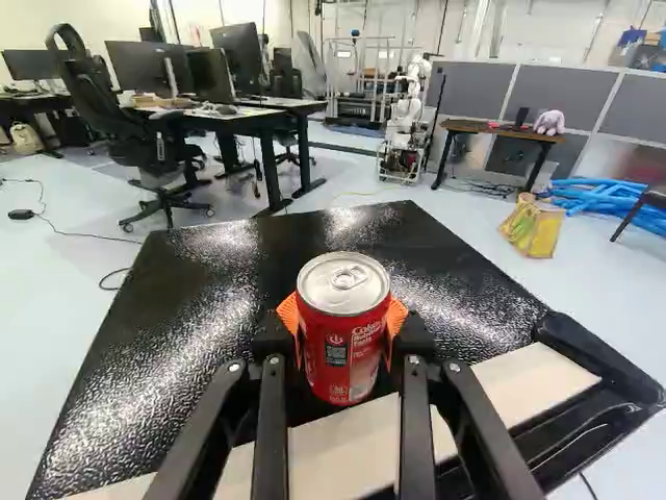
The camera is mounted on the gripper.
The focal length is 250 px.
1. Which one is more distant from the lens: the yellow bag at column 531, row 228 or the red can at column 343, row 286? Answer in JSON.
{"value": "yellow bag"}
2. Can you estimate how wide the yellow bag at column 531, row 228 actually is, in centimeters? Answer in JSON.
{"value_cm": 37.5}
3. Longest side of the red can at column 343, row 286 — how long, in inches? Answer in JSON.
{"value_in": 4.4}
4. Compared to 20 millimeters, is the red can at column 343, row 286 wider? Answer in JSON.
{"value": true}
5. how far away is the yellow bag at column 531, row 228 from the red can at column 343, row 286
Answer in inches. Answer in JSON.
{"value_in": 82.6}
